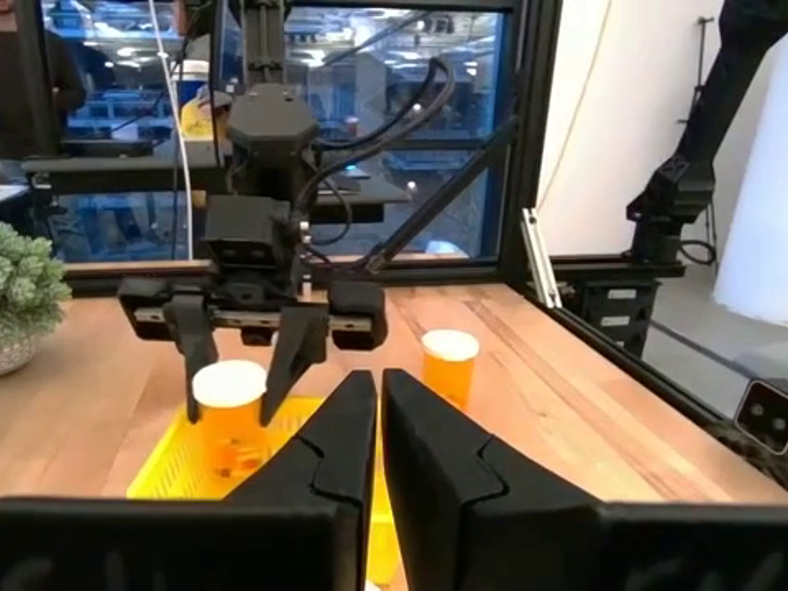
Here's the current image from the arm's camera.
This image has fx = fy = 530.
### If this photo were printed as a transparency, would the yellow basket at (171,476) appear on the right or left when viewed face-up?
Left

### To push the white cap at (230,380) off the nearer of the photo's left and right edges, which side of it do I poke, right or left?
Right

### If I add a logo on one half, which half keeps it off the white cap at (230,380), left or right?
Right

